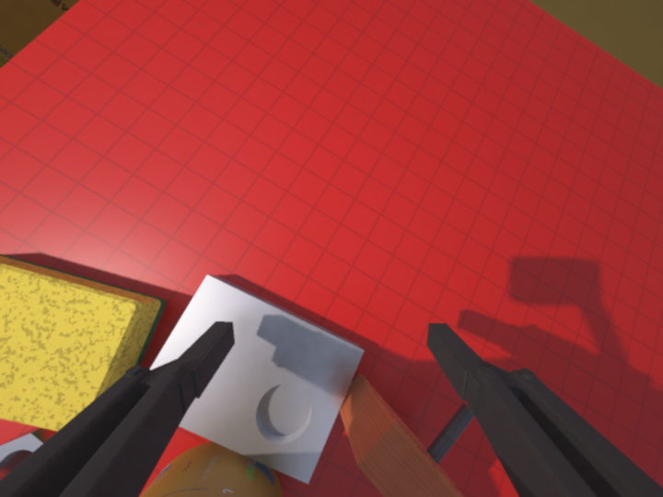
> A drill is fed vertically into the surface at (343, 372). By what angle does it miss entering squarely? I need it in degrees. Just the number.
0
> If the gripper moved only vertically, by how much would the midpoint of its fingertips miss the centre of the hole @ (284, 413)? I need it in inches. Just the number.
2.4
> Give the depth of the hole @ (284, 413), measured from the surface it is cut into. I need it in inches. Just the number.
0.3
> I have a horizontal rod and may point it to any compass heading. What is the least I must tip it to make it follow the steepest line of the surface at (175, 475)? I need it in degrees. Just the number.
87
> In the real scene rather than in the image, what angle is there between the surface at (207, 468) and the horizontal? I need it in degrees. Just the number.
87
